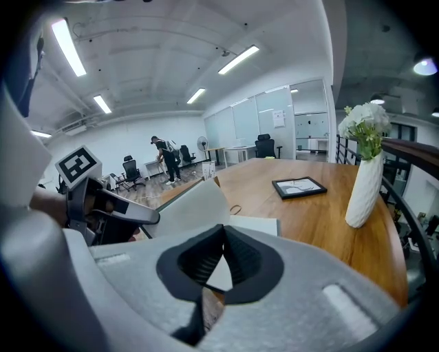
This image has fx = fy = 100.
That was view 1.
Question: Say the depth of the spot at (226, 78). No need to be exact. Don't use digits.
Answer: two hundred ninety-three centimetres

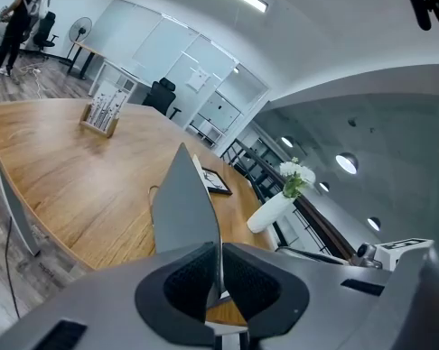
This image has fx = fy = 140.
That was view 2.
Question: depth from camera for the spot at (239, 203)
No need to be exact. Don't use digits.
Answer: sixty-three centimetres

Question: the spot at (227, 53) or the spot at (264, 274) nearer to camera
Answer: the spot at (264, 274)

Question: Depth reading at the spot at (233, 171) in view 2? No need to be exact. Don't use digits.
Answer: one hundred six centimetres

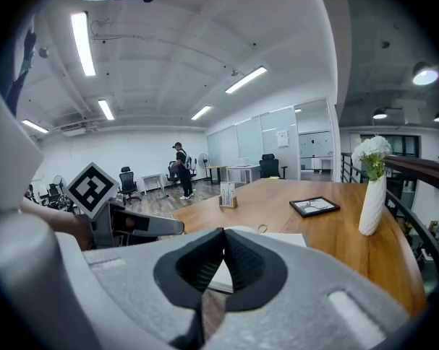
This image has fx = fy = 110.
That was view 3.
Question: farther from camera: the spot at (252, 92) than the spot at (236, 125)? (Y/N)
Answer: N

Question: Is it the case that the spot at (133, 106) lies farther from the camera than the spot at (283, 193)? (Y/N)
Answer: Y

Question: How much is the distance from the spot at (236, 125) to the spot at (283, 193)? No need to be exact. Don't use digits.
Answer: four hundred eighteen centimetres

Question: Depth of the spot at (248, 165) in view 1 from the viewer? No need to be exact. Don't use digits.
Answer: eighty-nine centimetres

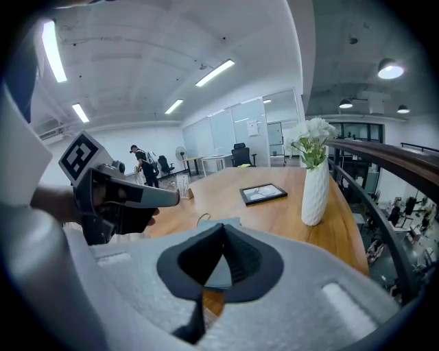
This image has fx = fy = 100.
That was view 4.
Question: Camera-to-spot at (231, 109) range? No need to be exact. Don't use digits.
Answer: three hundred forty-one centimetres

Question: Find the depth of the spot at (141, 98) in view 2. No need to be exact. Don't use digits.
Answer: two hundred twenty-four centimetres

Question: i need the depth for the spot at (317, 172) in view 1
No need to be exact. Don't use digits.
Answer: forty-nine centimetres

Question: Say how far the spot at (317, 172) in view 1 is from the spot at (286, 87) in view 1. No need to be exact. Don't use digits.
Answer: three hundred twenty-six centimetres

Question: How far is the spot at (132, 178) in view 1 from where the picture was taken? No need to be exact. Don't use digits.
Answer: three hundred twenty-four centimetres

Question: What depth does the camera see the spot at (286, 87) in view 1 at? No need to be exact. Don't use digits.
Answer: two hundred ten centimetres

